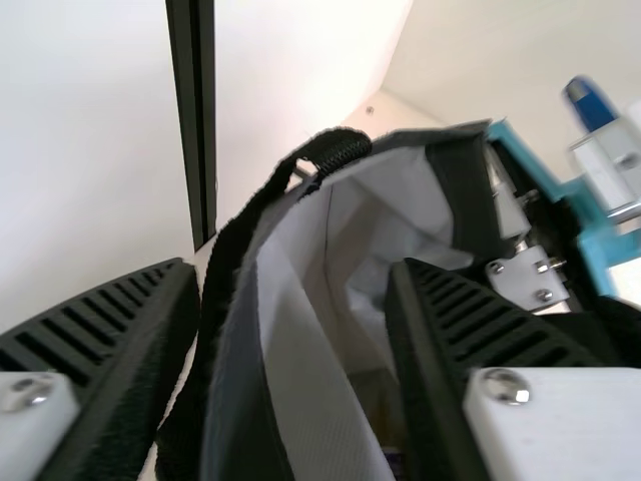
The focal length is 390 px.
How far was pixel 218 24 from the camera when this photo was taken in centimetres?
29.4

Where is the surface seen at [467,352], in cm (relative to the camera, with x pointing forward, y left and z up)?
(7.9, -3.0, -2.4)

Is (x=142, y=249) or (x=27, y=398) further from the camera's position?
(x=142, y=249)

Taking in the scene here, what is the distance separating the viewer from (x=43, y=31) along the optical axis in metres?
0.193

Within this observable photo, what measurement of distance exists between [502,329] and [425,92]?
727mm

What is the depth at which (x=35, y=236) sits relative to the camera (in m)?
0.258

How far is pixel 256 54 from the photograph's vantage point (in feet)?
1.171

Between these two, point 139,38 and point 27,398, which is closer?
point 27,398

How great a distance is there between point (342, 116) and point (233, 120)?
12.78 inches

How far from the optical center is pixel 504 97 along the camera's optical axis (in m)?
0.660

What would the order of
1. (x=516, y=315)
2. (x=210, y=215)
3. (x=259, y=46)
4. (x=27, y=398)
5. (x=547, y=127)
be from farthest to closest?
(x=547, y=127) > (x=210, y=215) > (x=259, y=46) > (x=516, y=315) > (x=27, y=398)

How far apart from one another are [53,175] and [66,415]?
8.96 inches

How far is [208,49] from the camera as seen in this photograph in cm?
29.9

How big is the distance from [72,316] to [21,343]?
11 millimetres

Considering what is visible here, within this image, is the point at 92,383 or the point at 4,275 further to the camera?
the point at 4,275

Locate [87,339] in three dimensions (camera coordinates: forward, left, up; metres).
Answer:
(0.081, 0.049, -0.022)

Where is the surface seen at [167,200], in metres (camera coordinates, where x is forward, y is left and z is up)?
(0.369, 0.144, 0.032)

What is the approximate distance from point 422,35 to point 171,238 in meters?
0.549

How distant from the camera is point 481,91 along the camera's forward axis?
675 millimetres

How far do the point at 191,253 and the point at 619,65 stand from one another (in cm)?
64.5

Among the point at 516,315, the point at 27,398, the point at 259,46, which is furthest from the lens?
the point at 259,46

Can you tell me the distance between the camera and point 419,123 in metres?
0.729

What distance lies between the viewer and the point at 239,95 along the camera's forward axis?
372 millimetres
